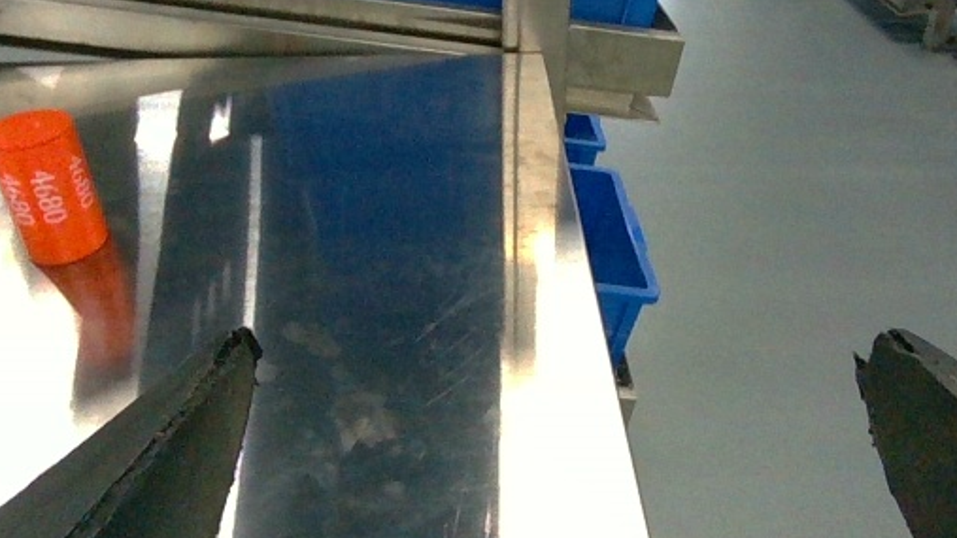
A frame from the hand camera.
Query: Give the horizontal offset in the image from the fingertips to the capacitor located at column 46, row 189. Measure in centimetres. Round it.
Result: left by 27 centimetres
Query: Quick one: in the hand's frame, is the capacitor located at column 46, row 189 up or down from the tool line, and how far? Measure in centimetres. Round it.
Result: down by 15 centimetres
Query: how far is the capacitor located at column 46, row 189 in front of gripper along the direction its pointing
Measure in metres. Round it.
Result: 0.29 metres
